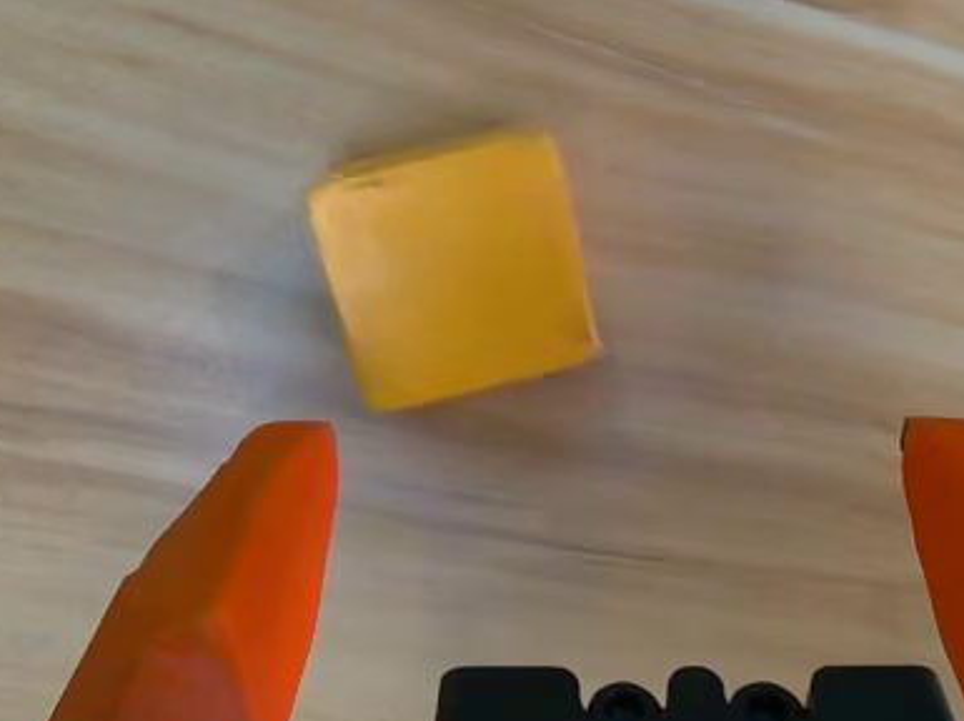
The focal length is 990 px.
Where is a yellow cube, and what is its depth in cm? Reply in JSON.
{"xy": [451, 259], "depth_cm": 15.8}
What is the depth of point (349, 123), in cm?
18.8
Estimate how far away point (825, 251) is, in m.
0.209
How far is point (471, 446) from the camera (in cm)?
20.9
